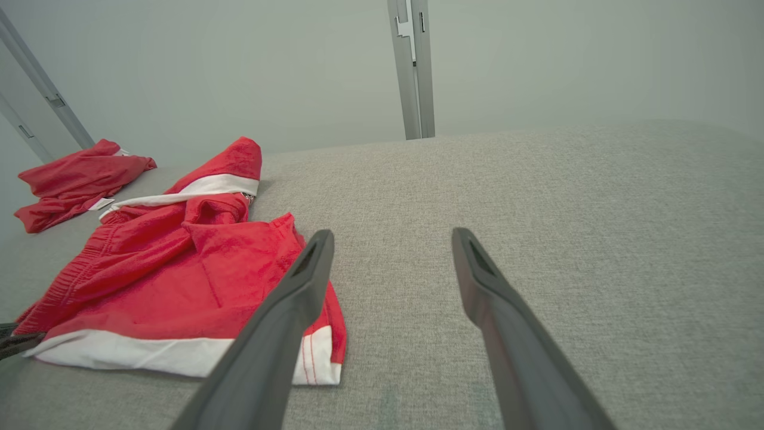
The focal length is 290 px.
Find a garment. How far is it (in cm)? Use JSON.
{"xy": [147, 306], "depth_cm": 23.0}
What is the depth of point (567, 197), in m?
0.258
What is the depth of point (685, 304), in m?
0.166
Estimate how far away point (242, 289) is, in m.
0.208
